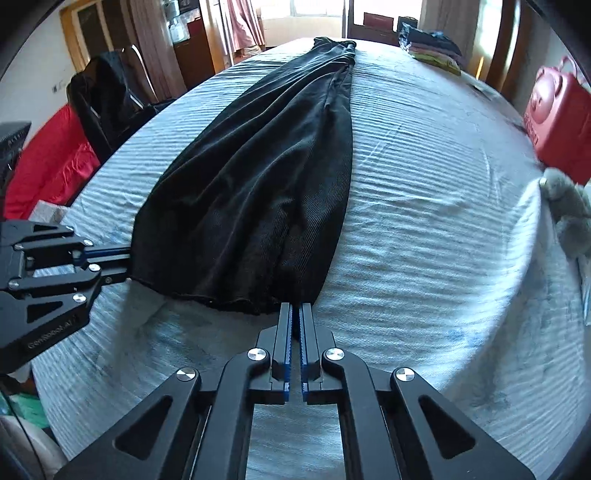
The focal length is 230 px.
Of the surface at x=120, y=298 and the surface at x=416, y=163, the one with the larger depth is the surface at x=416, y=163.
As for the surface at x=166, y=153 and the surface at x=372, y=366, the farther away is the surface at x=166, y=153.
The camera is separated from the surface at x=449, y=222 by 15.6 cm.
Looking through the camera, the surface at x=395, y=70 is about 38.3 cm away.
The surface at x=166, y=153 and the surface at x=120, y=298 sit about 17.9 cm from each other.
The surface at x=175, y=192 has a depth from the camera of 15.6 cm.
